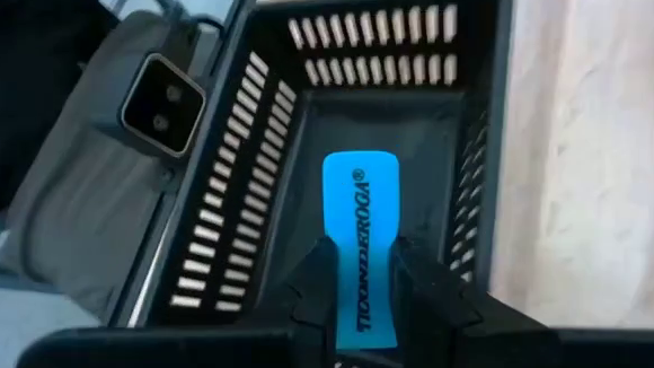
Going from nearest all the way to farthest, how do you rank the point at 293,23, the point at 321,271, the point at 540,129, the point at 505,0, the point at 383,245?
the point at 321,271 < the point at 383,245 < the point at 505,0 < the point at 540,129 < the point at 293,23

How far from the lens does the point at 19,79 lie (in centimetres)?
59.7

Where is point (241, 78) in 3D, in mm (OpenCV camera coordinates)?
(-43, -53, 184)

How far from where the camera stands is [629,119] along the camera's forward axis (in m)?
0.150

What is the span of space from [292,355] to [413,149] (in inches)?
6.03

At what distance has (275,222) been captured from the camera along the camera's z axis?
19.2 centimetres

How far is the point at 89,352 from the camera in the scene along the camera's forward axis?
0.035 metres

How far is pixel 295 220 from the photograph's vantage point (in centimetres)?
18.8

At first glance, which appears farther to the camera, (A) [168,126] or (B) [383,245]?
(A) [168,126]

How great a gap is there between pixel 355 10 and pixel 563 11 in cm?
10.0

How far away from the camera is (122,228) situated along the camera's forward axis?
502mm

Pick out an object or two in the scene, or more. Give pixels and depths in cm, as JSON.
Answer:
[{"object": "printed blue eraser", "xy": [360, 238], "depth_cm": 10.2}]

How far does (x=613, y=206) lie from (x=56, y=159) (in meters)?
0.695

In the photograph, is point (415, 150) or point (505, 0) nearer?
point (505, 0)

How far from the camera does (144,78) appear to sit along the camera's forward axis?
17.6 cm

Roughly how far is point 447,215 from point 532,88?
0.232 feet

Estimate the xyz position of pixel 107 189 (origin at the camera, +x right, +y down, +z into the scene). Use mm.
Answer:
(-323, 8, 531)

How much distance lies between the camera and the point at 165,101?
0.617 ft
